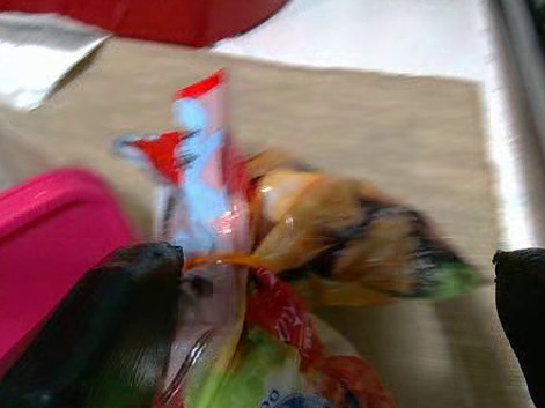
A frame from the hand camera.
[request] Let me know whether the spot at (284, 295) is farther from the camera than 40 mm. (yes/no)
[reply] Yes
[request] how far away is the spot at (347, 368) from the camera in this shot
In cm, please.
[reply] About 10.1 cm
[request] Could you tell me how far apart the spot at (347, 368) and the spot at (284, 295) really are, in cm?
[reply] About 2.1 cm
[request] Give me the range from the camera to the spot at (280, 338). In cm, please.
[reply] About 9.8 cm
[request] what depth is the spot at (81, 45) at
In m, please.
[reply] About 0.262 m
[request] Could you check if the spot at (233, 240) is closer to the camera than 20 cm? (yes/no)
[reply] Yes
